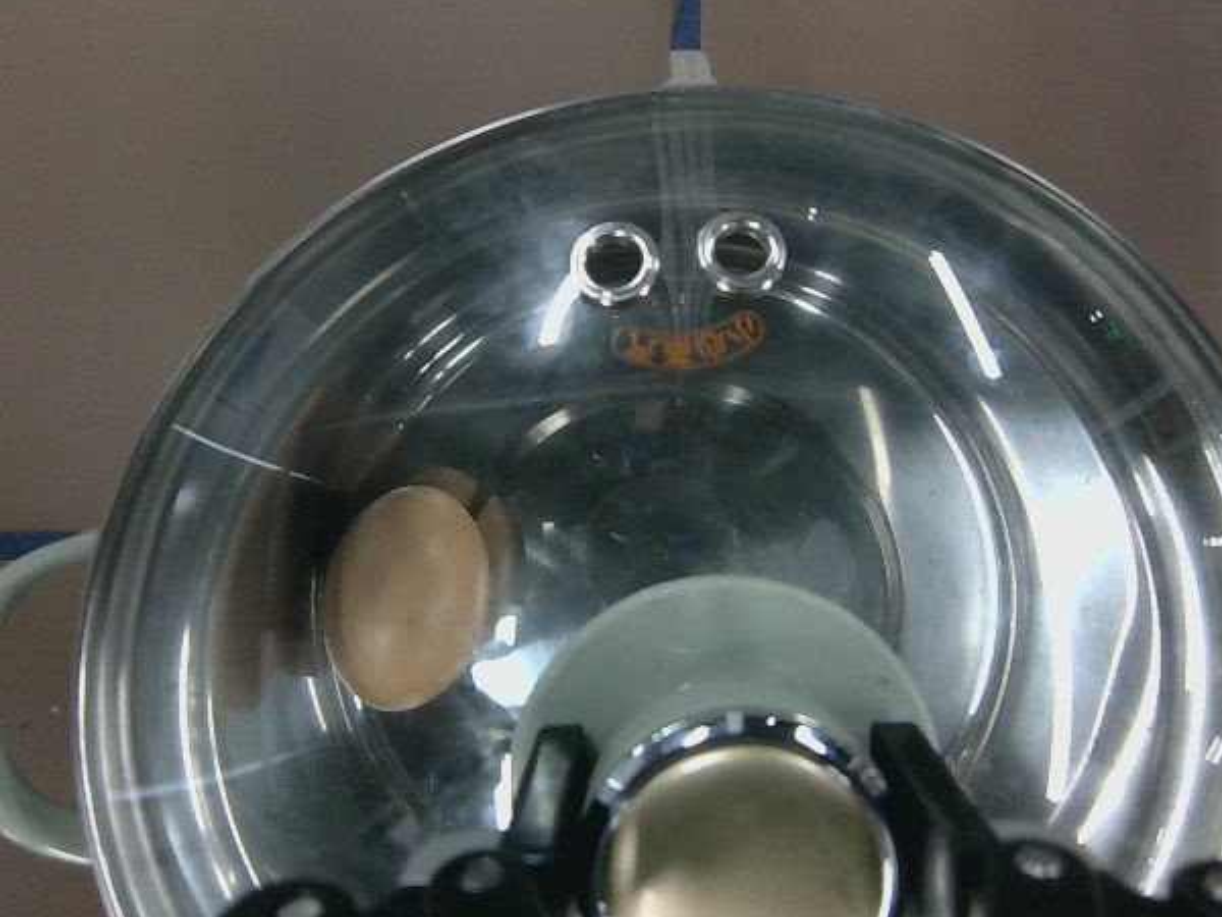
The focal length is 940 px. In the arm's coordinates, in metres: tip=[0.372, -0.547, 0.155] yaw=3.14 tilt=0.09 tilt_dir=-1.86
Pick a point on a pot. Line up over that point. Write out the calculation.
Pot: pixel (795, 341)
Where the gripper would land: (727, 781)
Error right in the image ~ 0.030 m
Error up in the image ~ 0.083 m
Image right, in the arm's axes = (cos(yaw), sin(yaw)) = (cos(3.14), sin(3.14)) = (-1.000, 0.002)
Image up, in the arm's axes = (-sin(yaw), cos(yaw)) = (-0.002, -1.000)
Move = error right * image right + error up * image up = 0.030 * (-1.000, 0.002) + 0.083 * (-0.002, -1.000) = (-0.030, -0.083) m
Target = tip + move = (0.372, -0.547) + (-0.030, -0.083) = (0.342, -0.630) m
Distance to move = sqrt((-0.030)**2 + (-0.083)**2) = 0.088 m
Lined up before moving (within 0.02 m)? 0.088 >= 0.02, so no
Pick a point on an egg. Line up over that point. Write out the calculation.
Egg: pixel (404, 598)
Where the gripper would land: (727, 781)
Error right in the image ~ -0.073 m
Error up in the image ~ 0.019 m
Image right, in the arm's axes = (cos(yaw), sin(yaw)) = (cos(3.14), sin(3.14)) = (-1.000, 0.002)
Image up, in the arm's axes = (-sin(yaw), cos(yaw)) = (-0.002, -1.000)
Move = error right * image right + error up * image up = -0.073 * (-1.000, 0.002) + 0.019 * (-0.002, -1.000) = (0.073, -0.019) m
Target = tip + move = (0.372, -0.547) + (0.073, -0.019) = (0.445, -0.566) m
Distance to move = sqrt(0.073**2 + (-0.019)**2) = 0.075 m
Lined up before moving (within 0.02 m)? 0.075 >= 0.02, so no
